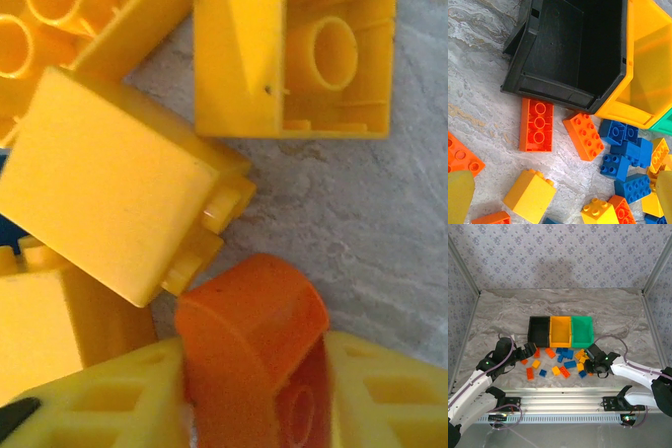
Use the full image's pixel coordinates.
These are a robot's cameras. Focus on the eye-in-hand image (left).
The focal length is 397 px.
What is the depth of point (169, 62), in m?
0.099
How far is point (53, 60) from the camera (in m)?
0.088
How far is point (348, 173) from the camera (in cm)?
9.6
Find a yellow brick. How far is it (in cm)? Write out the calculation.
Location: (112, 185)
Edge pixels: (22, 124), (217, 248)
Apparent size = √((217 - 22)² + (248 - 124)²) = 231 px
Actual size ≈ 4.6 cm
Depth = focal length · actual size / apparent size = 397 · 4.6 / 231 = 7.9 cm
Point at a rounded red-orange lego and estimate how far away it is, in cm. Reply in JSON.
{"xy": [247, 338], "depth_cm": 7.5}
